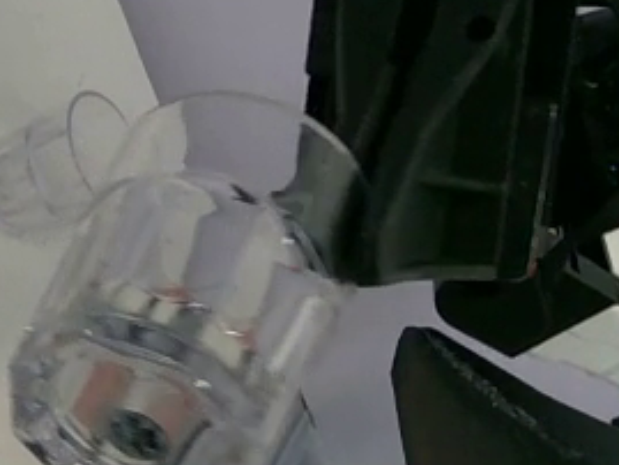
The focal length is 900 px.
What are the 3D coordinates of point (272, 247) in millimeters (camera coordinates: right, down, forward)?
(-7, 3, 164)

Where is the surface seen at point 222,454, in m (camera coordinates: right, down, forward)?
(-0.015, 0.038, 0.154)

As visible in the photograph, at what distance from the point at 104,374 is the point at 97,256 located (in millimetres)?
21

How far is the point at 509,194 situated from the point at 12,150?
40.6 centimetres

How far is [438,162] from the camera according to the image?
0.227 meters

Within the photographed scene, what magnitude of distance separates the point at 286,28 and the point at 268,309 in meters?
0.730

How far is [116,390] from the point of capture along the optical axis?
5.87 inches

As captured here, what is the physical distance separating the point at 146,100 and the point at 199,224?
0.701 meters

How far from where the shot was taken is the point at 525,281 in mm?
362

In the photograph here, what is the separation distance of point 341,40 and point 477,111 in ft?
0.138

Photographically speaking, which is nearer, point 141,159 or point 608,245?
point 141,159

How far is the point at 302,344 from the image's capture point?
166 millimetres

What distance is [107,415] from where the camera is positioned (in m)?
0.152

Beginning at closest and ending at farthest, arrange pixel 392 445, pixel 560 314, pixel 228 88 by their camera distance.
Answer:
pixel 560 314
pixel 228 88
pixel 392 445

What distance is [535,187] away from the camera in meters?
0.247

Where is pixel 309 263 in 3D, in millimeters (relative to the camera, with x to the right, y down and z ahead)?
(0, 6, 171)

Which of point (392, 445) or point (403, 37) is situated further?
point (392, 445)

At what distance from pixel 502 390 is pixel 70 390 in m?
0.074

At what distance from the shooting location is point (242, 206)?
0.543 feet

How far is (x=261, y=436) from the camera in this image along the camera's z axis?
0.514ft

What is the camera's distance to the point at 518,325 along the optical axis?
37.6 centimetres

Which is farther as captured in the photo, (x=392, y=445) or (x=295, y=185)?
(x=392, y=445)

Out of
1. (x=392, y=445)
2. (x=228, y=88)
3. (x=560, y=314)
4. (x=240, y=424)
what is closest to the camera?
(x=240, y=424)
